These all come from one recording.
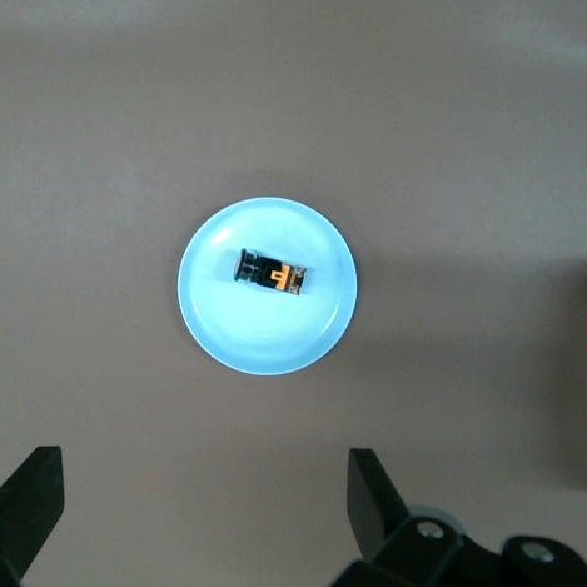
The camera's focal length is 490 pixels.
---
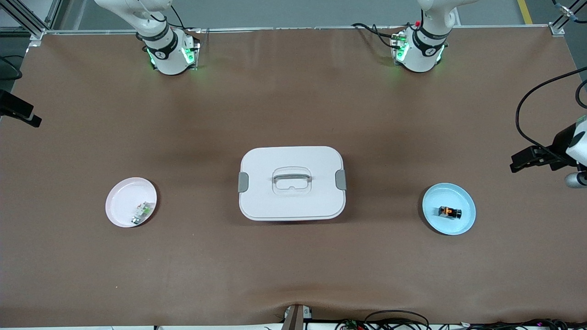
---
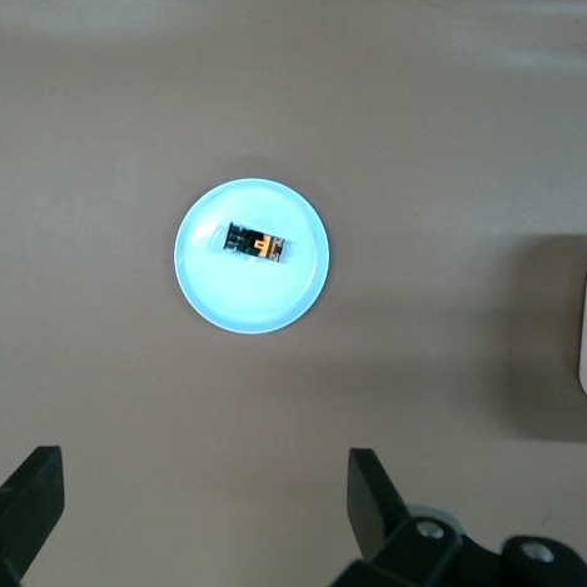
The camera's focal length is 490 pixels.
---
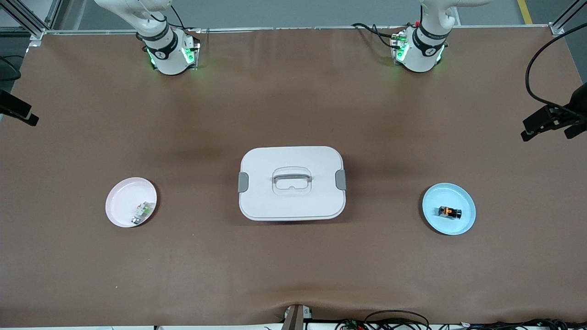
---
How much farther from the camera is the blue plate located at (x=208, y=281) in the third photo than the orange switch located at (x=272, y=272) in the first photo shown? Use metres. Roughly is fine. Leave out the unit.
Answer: 0.12
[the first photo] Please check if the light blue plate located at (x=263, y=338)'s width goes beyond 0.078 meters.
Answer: Yes
